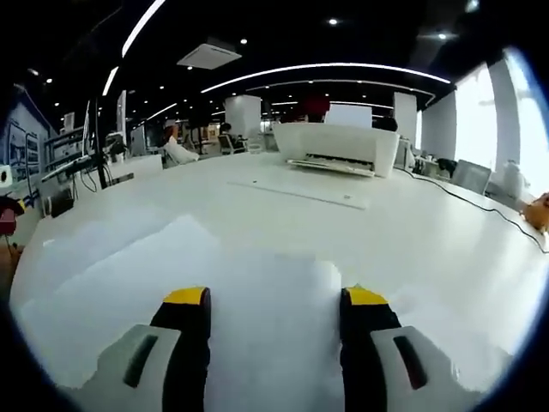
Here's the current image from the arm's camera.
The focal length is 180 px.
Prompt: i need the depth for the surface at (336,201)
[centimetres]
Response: I'd estimate 29.0 centimetres.

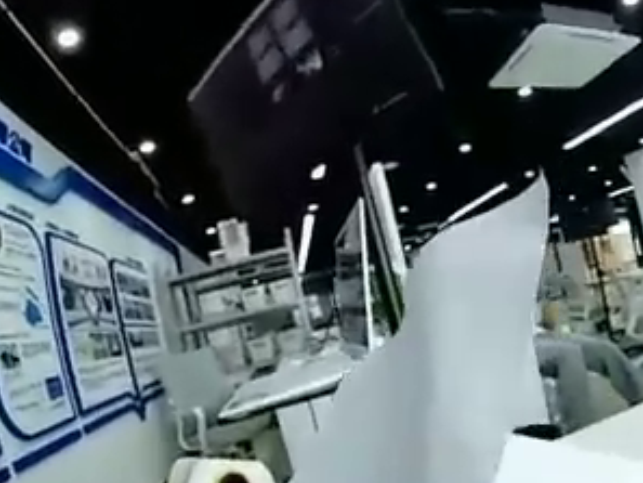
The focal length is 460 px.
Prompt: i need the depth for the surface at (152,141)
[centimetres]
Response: I'd estimate 369.1 centimetres.

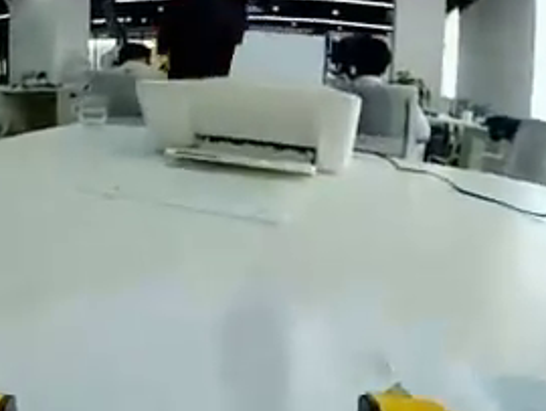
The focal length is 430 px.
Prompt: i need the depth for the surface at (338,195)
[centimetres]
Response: I'd estimate 63.5 centimetres.

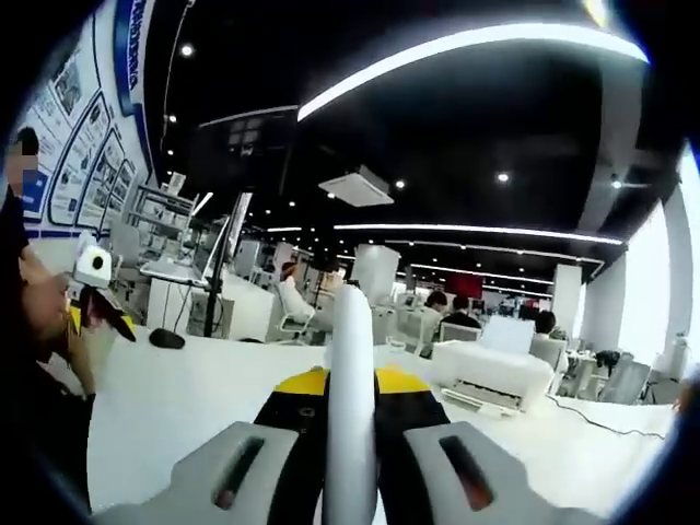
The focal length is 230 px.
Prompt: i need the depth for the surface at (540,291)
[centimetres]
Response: I'd estimate 455.9 centimetres.

